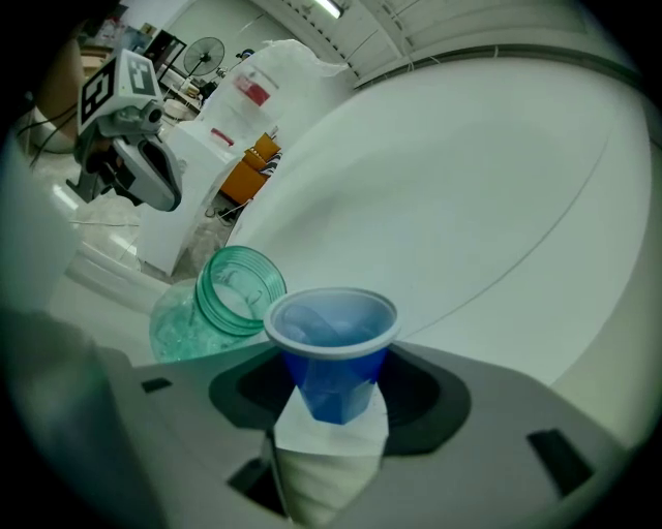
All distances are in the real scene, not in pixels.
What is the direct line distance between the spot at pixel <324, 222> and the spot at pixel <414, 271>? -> 20.3 cm
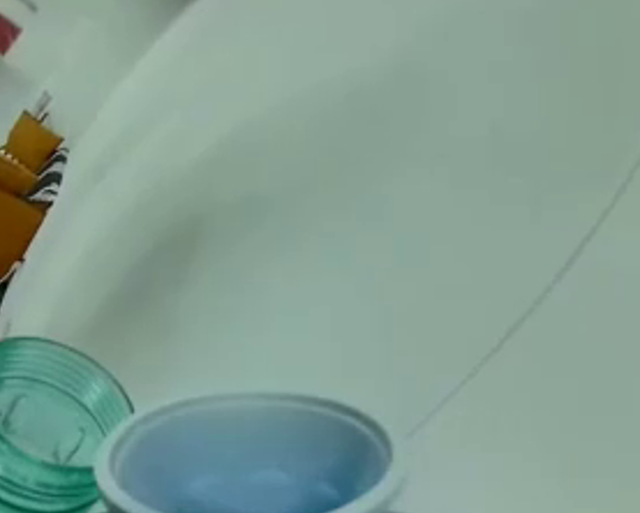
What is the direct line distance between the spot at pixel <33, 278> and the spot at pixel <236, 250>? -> 99.2 cm
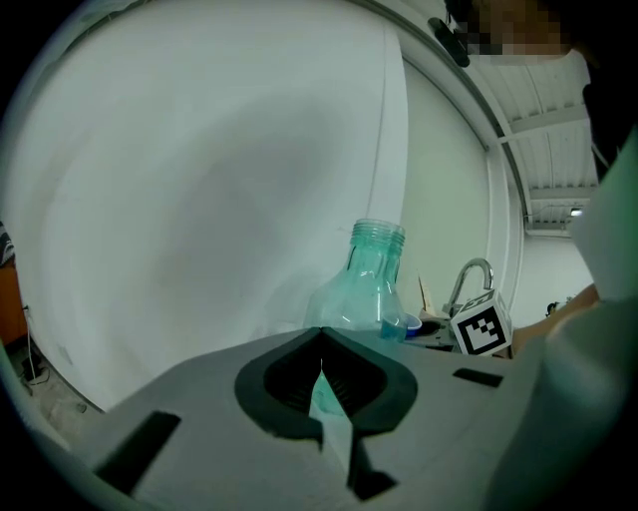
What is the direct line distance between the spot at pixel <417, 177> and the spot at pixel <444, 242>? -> 35.0 cm
